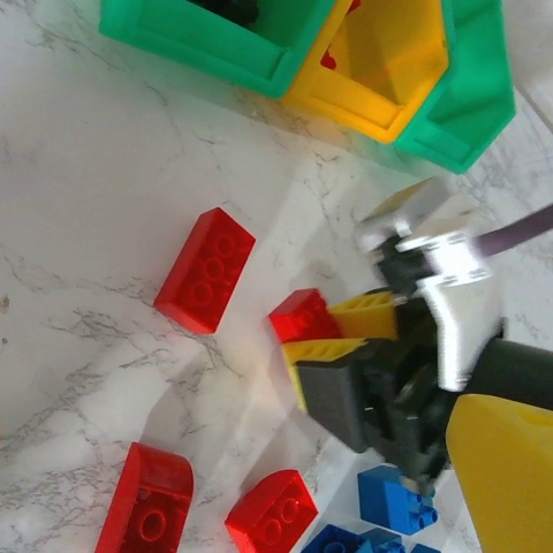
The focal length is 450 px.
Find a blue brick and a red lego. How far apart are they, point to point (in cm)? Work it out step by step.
Blue brick: at (388, 506), depth ≈ 30.3 cm
Red lego: at (194, 294), depth ≈ 23.7 cm
Difference across the image ≈ 19.5 cm
Depth difference = 30.3 - 23.7 = 6.6 cm
Distance = √(difference across the image² + depth difference²) = √(19.5² + 6.6²) = 20.6 cm
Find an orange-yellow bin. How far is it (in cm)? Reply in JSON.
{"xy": [386, 45], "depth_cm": 35.8}
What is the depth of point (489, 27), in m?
0.41
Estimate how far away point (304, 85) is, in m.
0.28
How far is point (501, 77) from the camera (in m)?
0.40
